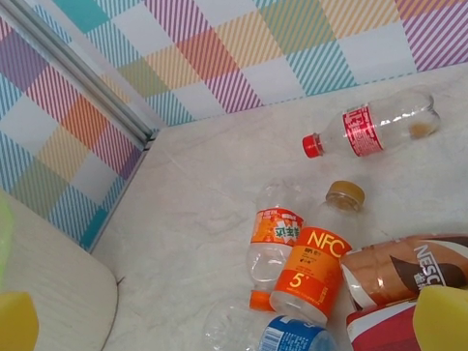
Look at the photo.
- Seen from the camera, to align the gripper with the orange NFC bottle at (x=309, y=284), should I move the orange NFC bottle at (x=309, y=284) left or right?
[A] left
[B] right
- A
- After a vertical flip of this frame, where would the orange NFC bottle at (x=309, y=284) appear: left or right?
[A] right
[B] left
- A
